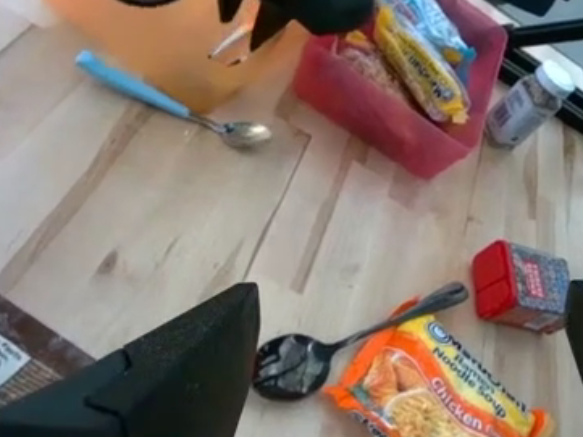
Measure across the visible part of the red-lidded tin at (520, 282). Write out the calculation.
Real size: about 6.9 cm
Opposite edges: (511, 322), (529, 249)
Size in the image = sqrt((529 - 511)^2 + (322 - 249)^2) = 75 px
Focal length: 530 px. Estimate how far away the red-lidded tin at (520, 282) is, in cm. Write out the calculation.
Distance = focal length * real size / size in the image = 530 * 6.9 / 75 = 48.8 cm
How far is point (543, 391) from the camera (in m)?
0.458
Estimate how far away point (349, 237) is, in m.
0.444
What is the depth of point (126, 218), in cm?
35.8
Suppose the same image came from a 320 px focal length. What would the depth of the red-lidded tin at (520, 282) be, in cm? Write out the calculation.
Distance = focal length * real size / size in the image = 320 * 6.9 / 75 = 29.4 cm
